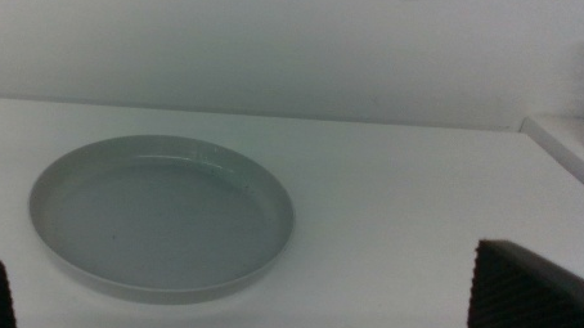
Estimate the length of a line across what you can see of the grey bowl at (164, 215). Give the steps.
True size ≈ 18.6 cm
Edge pixels: (32, 219), (292, 219)
Size in the image = 292 - 32 = 260 px
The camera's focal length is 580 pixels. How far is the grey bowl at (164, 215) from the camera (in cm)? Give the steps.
Distance = focal length × true size / size in the image = 580 × 18.6 / 260 = 41.5 cm
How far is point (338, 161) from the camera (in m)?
0.540
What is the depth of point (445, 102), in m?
0.675
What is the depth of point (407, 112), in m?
0.677
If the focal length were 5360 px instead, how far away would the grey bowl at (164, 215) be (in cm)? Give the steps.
Distance = focal length × true size / size in the image = 5360 × 18.6 / 260 = 383.4 cm
